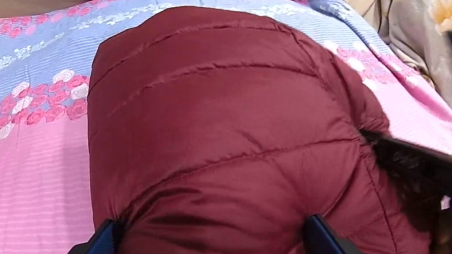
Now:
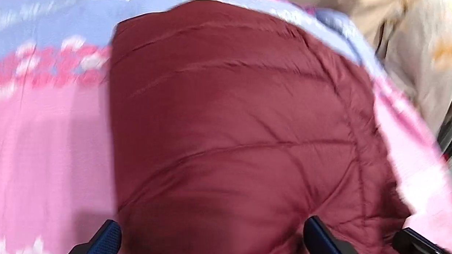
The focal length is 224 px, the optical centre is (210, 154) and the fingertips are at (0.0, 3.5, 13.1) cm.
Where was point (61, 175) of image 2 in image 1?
[54, 207]
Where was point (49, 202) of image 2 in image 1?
[44, 235]
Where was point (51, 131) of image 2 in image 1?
[45, 164]
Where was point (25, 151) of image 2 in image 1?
[22, 184]
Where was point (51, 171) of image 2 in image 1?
[45, 203]
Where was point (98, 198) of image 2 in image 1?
[87, 227]
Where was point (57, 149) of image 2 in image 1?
[50, 181]
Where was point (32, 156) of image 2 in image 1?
[28, 189]
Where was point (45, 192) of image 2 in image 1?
[40, 225]
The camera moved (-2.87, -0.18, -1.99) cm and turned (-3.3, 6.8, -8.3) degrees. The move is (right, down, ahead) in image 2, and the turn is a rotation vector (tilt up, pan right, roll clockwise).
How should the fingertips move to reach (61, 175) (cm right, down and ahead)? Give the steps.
Match in image 1: (54, 207)
Lens distortion: too large to triangulate
Estimated depth ≈ 15.4 cm
Right of the camera ≈ -12.2 cm
Down from the camera ≈ 1.7 cm
From the fingertips = (right, down, depth) − fingertips = (-12.2, 1.7, 15.4) − (0.0, 3.5, 13.1) = (-12.2, -1.8, 2.3) cm
Would the fingertips close on that exact spot? no
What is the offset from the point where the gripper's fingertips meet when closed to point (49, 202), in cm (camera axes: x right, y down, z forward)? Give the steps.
Match in image 1: (44, 235)
Lens distortion: too large to triangulate
Estimated depth ≈ 13.8 cm
Right of the camera ≈ -12.5 cm
Down from the camera ≈ 3.7 cm
From the fingertips = (right, down, depth) − fingertips = (-12.5, 3.7, 13.8) − (0.0, 3.5, 13.1) = (-12.5, 0.2, 0.7) cm
Would the fingertips close on that exact spot? no
